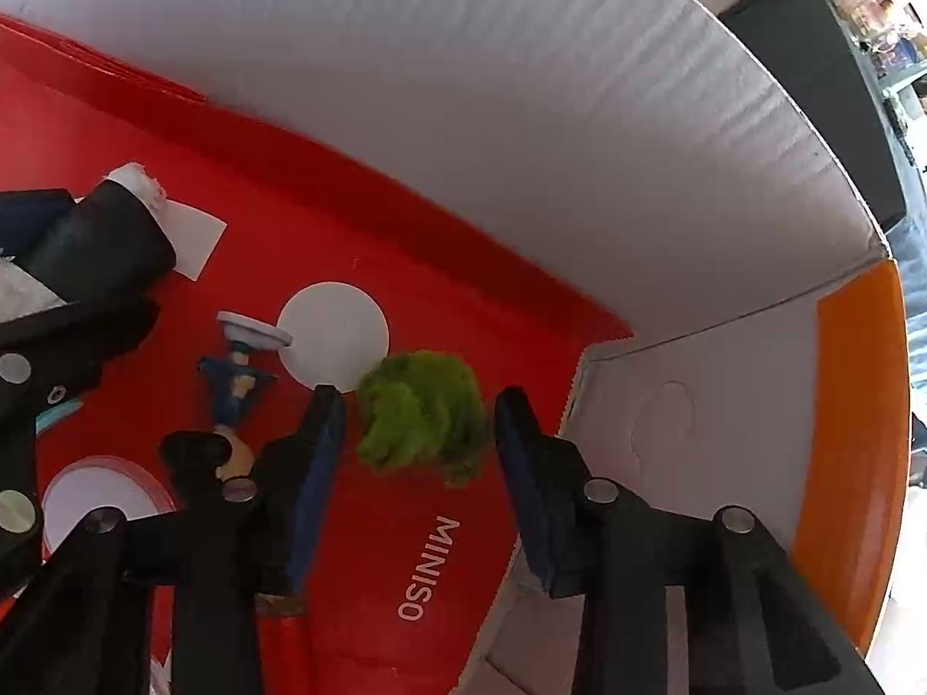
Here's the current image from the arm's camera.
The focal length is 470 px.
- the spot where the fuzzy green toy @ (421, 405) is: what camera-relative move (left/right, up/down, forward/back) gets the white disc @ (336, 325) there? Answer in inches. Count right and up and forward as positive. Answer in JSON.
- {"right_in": 0.9, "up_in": -0.6, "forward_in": -1.0}
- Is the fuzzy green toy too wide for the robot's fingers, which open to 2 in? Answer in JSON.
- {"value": false}
